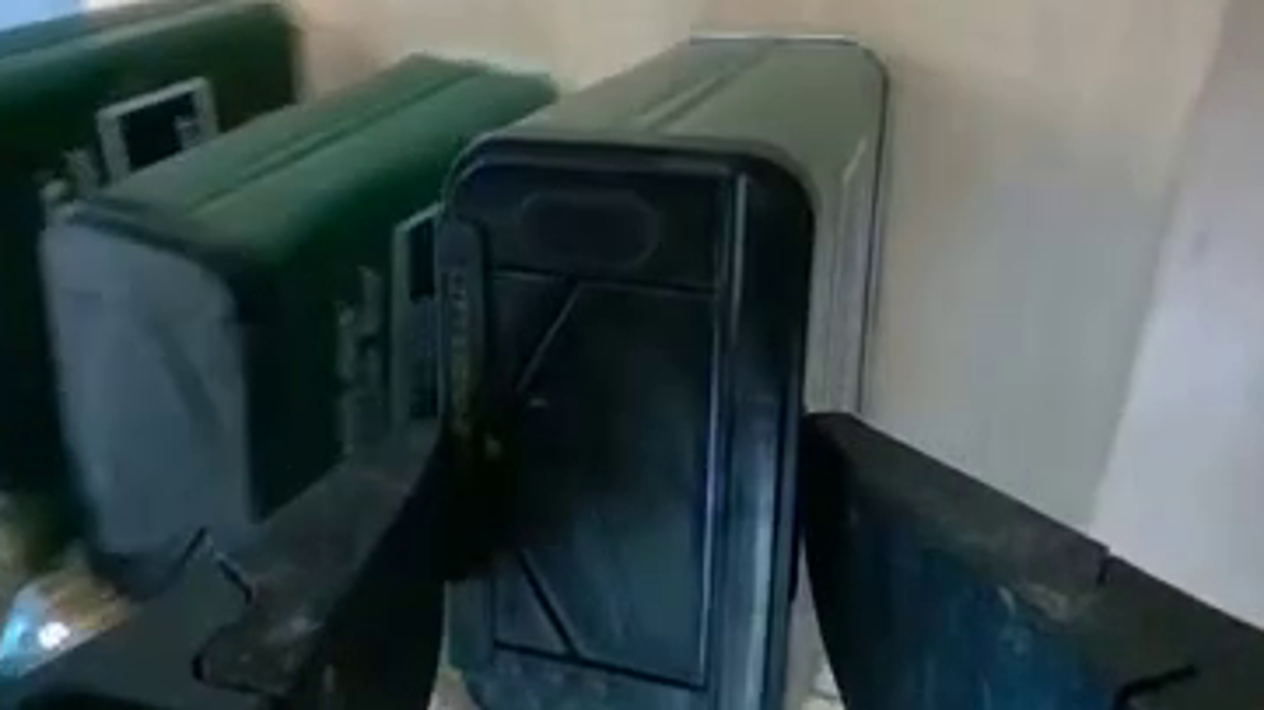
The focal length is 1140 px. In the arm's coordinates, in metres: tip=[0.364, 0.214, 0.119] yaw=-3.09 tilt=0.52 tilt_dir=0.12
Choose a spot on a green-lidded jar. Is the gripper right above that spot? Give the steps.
Green-lidded jar: pixel (646, 379)
Where the gripper would land: (635, 465)
Gap right in the image ≈ 0.005 m
Gap up in the image ≈ 0.015 m
Image right, in the arm's axes = (cos(yaw), sin(yaw)) = (cos(-3.09), sin(-3.09)) = (-0.999, -0.052)
Image up, in the arm's axes = (-sin(yaw), cos(yaw)) = (0.052, -0.999)
Move = gap right * image right + gap up * image up = 0.005 * (-0.999, -0.052) + 0.015 * (0.052, -0.999) = (-0.004, -0.015) m
Goal = tip + move = (0.364, 0.214) + (-0.004, -0.015) = (0.360, 0.199) m
Length of the move = sqrt((-0.004)^2 + (-0.015)^2) = 0.016 m
Lined up (within 0.02 m)? 0.016 < 0.02, so yes
